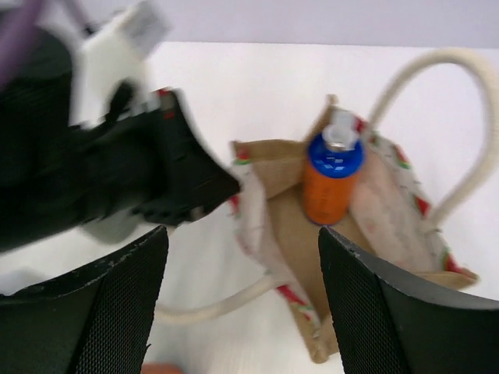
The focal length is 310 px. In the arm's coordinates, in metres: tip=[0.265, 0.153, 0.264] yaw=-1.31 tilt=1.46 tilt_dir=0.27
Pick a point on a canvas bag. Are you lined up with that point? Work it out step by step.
Canvas bag: pixel (274, 233)
Spot straight below the gripper: (258, 286)
Offset right in the image ~ 0.011 m
Offset up in the image ~ 0.110 m
Image right, in the arm's axes = (cos(yaw), sin(yaw)) = (cos(-1.31), sin(-1.31)) = (0.258, -0.966)
Image up, in the arm's axes = (-sin(yaw), cos(yaw)) = (0.966, 0.258)
Move = offset right * image right + offset up * image up = 0.011 * (0.258, -0.966) + 0.110 * (0.966, 0.258) = (0.109, 0.018) m
New position = tip + move = (0.265, 0.153) + (0.109, 0.018) = (0.374, 0.171) m
Distance to move = sqrt(0.109**2 + 0.018**2) = 0.110 m
Lined up (within 0.02 m)? 0.110 >= 0.02, so no
